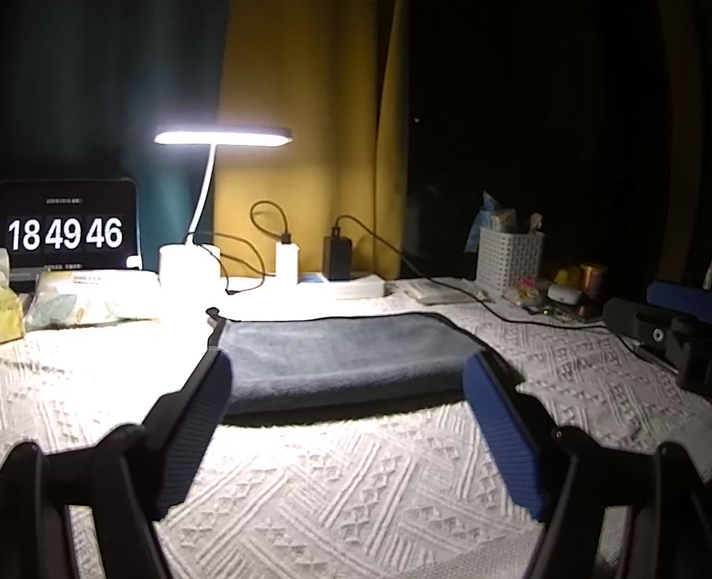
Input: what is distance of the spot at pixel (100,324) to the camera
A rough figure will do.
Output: Approx. 16 inches.
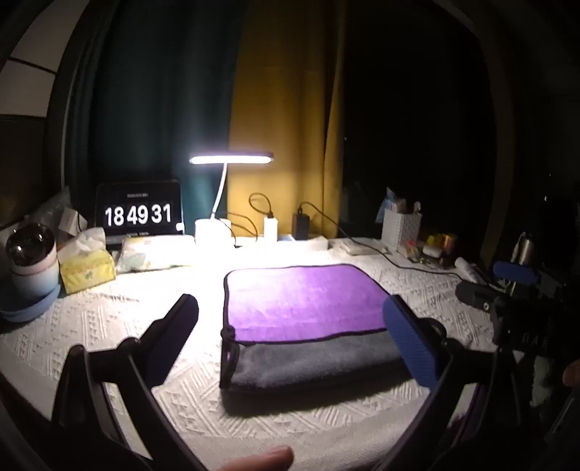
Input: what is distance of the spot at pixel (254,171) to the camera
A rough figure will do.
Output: Approx. 22 inches.
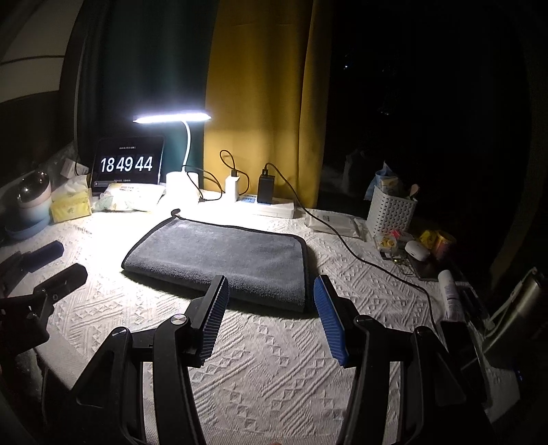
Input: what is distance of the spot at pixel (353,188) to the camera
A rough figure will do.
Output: Approx. 22 inches.
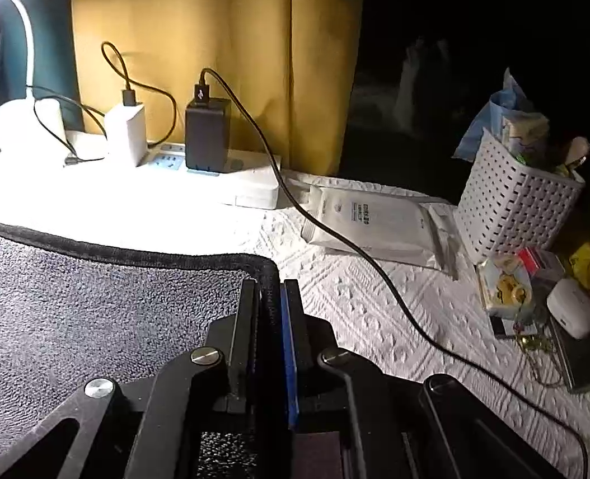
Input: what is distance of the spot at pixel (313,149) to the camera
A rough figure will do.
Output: Approx. 15 inches.
